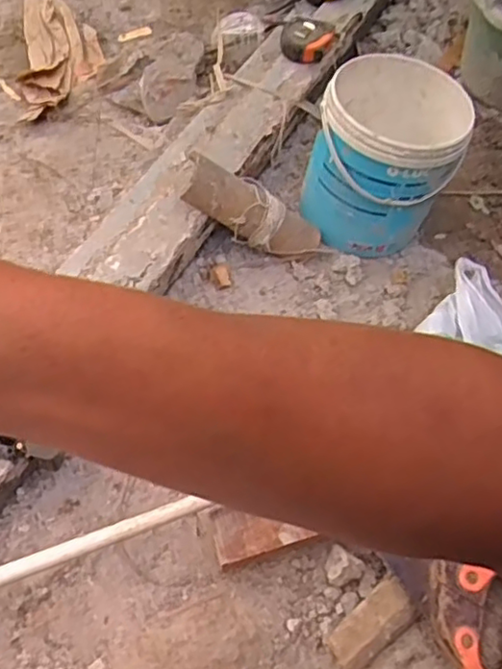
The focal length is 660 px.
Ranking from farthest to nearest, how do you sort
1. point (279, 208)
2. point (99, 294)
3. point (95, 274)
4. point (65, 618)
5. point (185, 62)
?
point (185, 62) → point (279, 208) → point (95, 274) → point (65, 618) → point (99, 294)

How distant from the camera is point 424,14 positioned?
1150 mm

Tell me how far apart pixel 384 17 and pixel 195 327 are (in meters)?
1.106

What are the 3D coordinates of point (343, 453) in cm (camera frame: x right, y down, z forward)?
(2.8, 3.6, 20.3)

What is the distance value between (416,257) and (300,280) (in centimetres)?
17.0

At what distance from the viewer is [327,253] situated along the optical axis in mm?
862

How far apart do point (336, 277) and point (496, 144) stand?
1.367 feet

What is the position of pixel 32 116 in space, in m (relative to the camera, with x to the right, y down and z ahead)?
(-0.320, -0.319, 0.942)

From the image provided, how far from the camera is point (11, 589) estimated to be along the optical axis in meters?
0.619

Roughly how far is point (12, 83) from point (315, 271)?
56.1 cm

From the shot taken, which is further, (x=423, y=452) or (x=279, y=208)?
(x=279, y=208)

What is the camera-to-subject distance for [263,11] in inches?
42.21

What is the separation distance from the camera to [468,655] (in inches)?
23.45

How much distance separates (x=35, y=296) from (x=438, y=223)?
0.853m

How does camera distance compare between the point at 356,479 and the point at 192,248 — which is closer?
the point at 356,479

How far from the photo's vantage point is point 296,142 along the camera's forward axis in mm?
981

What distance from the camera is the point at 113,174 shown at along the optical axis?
92.0cm

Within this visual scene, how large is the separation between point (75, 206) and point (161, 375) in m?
0.758

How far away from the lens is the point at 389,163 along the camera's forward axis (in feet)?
2.429

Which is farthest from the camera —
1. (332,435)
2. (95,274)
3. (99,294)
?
(95,274)

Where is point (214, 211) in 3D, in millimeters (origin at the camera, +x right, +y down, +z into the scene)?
(-43, -147, 779)

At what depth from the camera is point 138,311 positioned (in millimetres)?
173

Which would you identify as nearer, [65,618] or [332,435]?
[332,435]
